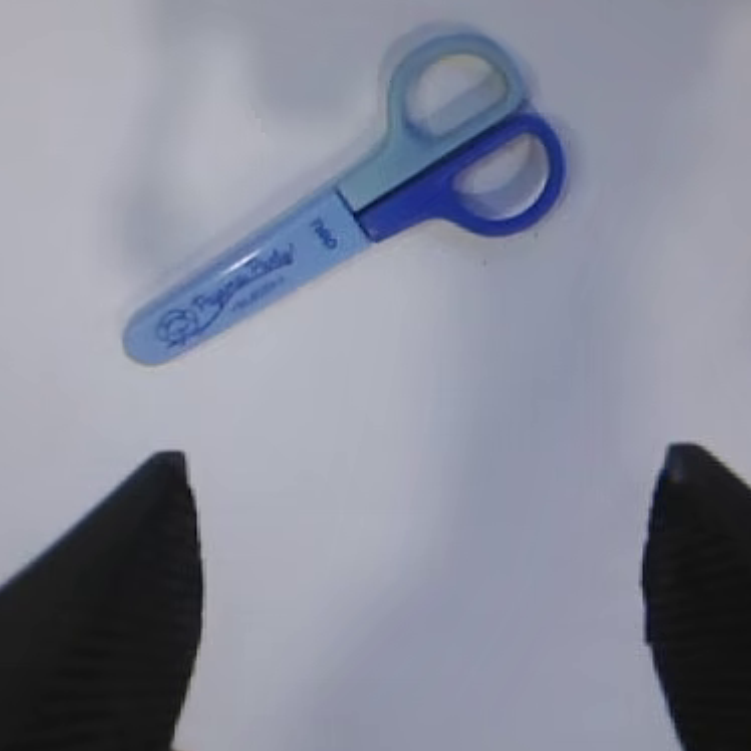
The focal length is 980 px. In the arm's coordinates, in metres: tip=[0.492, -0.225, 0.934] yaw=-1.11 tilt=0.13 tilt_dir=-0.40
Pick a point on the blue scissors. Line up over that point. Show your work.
Blue scissors: at (348, 217)
Spot straight below the gripper: (359, 192)
Gap right in the image ~ -0.003 m
Gap up in the image ~ -0.005 m
Image right, in the arm's axes = (cos(yaw), sin(yaw)) = (cos(-1.11), sin(-1.11)) = (0.445, -0.896)
Image up, in the arm's axes = (-sin(yaw), cos(yaw)) = (0.896, 0.445)
Move = gap right * image right + gap up * image up = -0.003 * (0.445, -0.896) + (-0.005) * (0.896, 0.445) = (-0.006, 0.000) m
Target = tip + move = (0.492, -0.225) + (-0.006, 0.000) = (0.486, -0.225) m
Length of the move = sqrt((-0.006)**2 + 0.000**2) = 0.006 m
Already lined up (within 0.02 m)? 0.006 < 0.02, so yes
